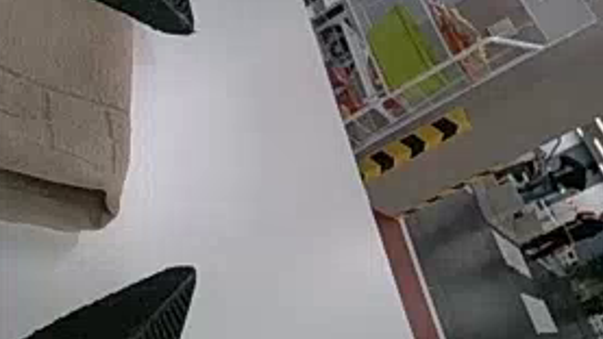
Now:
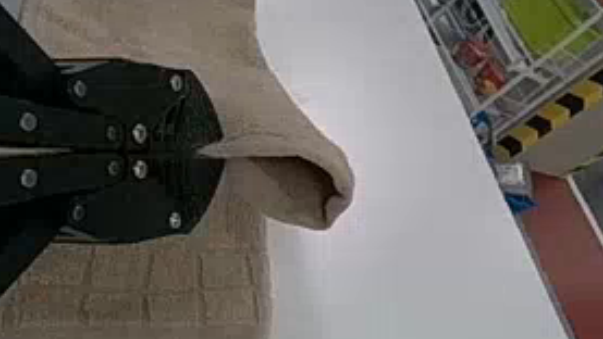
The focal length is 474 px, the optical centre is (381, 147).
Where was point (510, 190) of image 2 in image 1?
hidden
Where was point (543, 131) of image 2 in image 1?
[385, 166]
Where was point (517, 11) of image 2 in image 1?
[379, 48]
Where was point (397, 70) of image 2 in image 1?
[276, 22]
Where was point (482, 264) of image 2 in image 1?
[334, 205]
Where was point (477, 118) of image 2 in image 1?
hidden
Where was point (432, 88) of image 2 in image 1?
[306, 50]
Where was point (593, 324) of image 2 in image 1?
out of view
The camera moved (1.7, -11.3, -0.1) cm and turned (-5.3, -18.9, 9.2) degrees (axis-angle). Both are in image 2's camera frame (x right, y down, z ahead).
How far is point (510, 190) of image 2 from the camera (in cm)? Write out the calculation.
Same point in image 1: hidden, so can't triangulate
Estimated depth ≈ 233.7 cm
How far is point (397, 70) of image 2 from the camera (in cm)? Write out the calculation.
Same point in image 1: (276, 22)
Lens distortion: small
Corrected for the turn = (276, 22) rotated by (5.3, 18.9, -9.2) degrees = (411, -17)
Disparity in y = -17 - 70 = -87 px
Pixels from centre = -17 - 147 = -164 px
Depth = (focal length · move down - pixels from centre · move ahead) / disparity = (474 · (-11.3) - (-164) · (-0.1)) / (-87) = (-5356.2 - 16.4) / (-87) = -5372.6 / (-87) = 61.8 cm
